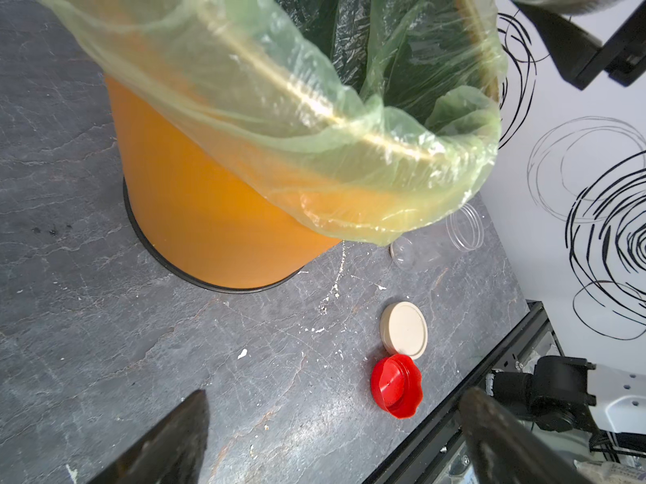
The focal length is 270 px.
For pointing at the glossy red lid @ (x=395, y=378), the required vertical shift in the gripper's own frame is down.
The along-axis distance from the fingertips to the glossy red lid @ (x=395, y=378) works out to 20.0 centimetres.
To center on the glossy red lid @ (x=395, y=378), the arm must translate right.
